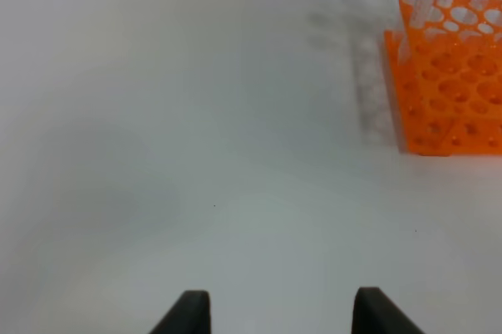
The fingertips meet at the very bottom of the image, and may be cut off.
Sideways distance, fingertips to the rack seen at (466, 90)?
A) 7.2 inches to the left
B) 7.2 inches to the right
B
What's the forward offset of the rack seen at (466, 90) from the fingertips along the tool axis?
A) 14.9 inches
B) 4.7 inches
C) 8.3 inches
A
